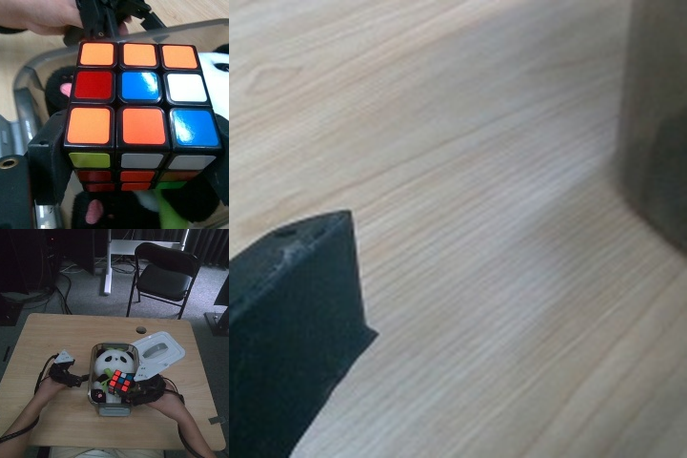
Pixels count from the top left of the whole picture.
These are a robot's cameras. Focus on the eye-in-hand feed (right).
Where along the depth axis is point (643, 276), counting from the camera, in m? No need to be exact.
I'd estimate 0.16 m.
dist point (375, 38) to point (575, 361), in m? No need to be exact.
0.16 m
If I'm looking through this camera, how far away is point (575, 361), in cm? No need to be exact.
The depth is 15 cm.
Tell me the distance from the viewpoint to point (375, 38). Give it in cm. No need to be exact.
The camera is 23 cm from point (375, 38).
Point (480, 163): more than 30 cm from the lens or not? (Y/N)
N
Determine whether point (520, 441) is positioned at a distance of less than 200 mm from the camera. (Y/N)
Y
